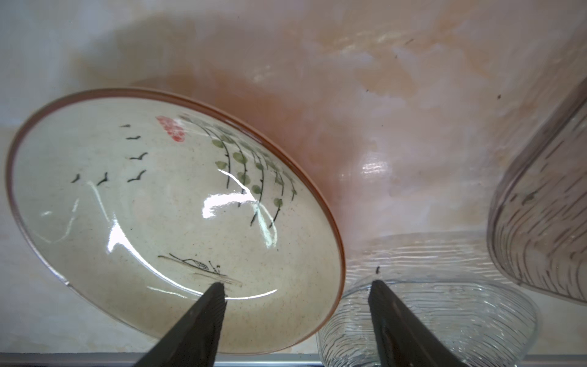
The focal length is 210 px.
Which is closest to the camera between the spot at (397,280) and the spot at (292,14)?
a) the spot at (292,14)
b) the spot at (397,280)
a

Need depth of the spot at (232,296) from the camera.
a) 17.0 centimetres
b) 11.0 centimetres
a

Find the depth of the spot at (214,162).
a) 11.5 centimetres
b) 22.3 centimetres
a

i need the depth for the spot at (472,317)
a) 16.3 centimetres
b) 29.2 centimetres
a

